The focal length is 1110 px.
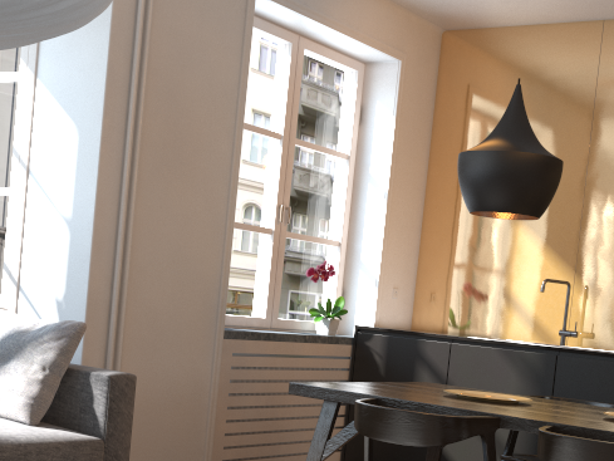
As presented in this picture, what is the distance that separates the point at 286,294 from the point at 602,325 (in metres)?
46.3

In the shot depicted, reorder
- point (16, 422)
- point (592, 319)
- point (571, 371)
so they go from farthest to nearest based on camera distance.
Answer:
point (592, 319) → point (571, 371) → point (16, 422)

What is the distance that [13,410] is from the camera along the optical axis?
13.5 feet

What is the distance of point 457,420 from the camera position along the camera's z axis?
360cm

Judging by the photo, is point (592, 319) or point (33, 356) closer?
point (33, 356)

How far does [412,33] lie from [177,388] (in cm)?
284

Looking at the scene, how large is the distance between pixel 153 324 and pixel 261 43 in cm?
4851

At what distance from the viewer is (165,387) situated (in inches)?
207

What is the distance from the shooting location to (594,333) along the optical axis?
21.1 ft

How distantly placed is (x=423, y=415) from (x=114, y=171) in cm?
202

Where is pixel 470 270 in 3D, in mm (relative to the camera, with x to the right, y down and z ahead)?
(1017, 254, 6952)

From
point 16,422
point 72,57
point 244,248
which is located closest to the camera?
point 16,422

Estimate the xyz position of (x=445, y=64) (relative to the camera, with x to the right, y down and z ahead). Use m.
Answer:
(0.87, -1.04, 7.23)

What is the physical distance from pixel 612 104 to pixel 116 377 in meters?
3.66

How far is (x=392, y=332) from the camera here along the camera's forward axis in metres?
6.41

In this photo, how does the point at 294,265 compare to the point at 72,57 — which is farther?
the point at 294,265

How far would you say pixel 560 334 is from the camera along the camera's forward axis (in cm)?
640

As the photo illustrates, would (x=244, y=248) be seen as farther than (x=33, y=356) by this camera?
Yes

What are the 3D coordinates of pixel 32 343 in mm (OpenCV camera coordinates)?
(-1065, 436, 4270)

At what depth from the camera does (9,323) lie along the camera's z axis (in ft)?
14.6

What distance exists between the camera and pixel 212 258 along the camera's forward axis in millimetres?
5518

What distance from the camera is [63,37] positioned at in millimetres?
5082

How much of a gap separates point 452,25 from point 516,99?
2.76m
